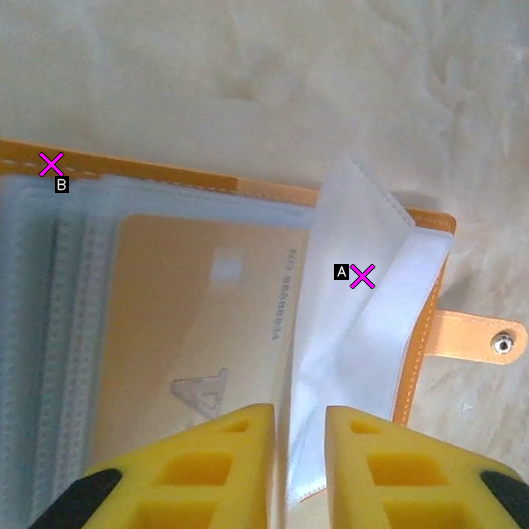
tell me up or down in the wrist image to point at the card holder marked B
up
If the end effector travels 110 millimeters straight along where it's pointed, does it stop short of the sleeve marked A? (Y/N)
N
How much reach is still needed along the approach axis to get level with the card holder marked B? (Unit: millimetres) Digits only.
7
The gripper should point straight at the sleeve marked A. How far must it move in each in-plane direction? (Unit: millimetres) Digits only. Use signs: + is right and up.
19, 9
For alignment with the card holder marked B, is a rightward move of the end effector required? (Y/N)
N
